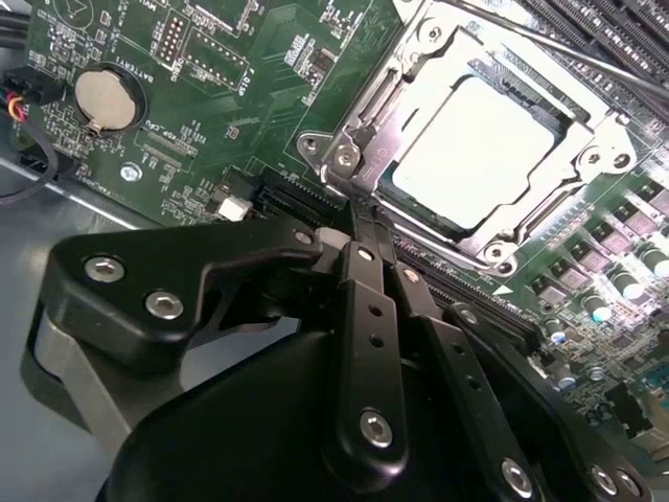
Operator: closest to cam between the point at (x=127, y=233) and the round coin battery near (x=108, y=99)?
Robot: That would be the point at (x=127, y=233).
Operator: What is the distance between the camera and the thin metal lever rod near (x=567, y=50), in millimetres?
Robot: Roughly 125 mm.
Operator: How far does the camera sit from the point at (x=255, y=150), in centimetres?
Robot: It's 15.0 cm away.
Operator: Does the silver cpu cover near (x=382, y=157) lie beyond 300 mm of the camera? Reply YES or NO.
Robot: NO
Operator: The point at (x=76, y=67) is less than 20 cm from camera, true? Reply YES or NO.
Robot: YES
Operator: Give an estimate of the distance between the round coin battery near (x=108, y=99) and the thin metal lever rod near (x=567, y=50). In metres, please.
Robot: Estimated: 0.147 m.
